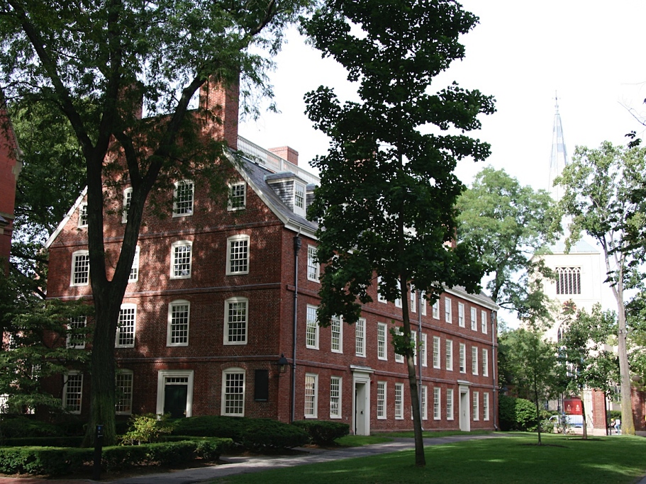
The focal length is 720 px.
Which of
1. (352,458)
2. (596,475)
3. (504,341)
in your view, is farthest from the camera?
(504,341)

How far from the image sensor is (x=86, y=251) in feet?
107

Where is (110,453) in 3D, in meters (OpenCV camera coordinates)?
(-5.00, 4.98, 16.75)

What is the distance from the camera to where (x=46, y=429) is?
24.1 metres

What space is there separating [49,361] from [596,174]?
98.3ft

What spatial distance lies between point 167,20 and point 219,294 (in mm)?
11521

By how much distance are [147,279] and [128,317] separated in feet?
5.99

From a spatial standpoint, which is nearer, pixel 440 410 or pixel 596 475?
pixel 596 475

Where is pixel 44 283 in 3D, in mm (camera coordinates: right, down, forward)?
(-14450, 2133, 36939)

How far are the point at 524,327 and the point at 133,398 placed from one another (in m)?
38.9

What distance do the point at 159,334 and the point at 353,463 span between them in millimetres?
13660

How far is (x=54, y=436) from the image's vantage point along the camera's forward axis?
2393 centimetres

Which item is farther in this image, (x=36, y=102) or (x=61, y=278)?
(x=61, y=278)

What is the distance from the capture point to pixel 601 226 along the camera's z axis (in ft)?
59.7

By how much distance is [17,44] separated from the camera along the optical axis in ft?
68.9

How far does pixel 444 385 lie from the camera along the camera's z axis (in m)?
41.2

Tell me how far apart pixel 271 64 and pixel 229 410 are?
12967 mm

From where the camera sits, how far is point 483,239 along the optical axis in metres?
49.9

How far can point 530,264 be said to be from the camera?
5067 cm

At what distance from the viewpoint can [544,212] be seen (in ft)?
165

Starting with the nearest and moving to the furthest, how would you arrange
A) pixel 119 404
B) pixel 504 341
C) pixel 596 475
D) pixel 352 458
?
1. pixel 596 475
2. pixel 352 458
3. pixel 119 404
4. pixel 504 341

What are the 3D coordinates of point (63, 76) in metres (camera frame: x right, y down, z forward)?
(-7.82, -5.00, 21.48)
